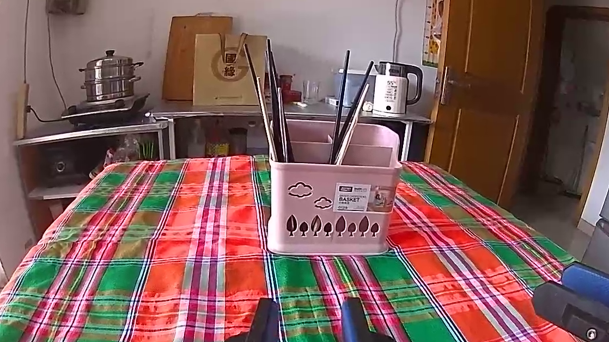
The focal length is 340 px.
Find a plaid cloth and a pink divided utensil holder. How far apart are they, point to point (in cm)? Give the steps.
Plaid cloth: pixel (157, 266), depth ≈ 33.4 cm
Pink divided utensil holder: pixel (327, 210), depth ≈ 37.2 cm
Gap across the image ≈ 19.4 cm
Depth gap = 37.2 − 33.4 = 3.8 cm
Total distance = √(gap across the image² + depth gap²) = √(19.4² + 3.8²) = 19.8 cm
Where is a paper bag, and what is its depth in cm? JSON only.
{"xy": [221, 75], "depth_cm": 128.5}
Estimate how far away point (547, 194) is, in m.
2.93
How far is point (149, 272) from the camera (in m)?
0.32
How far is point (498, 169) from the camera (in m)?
1.71
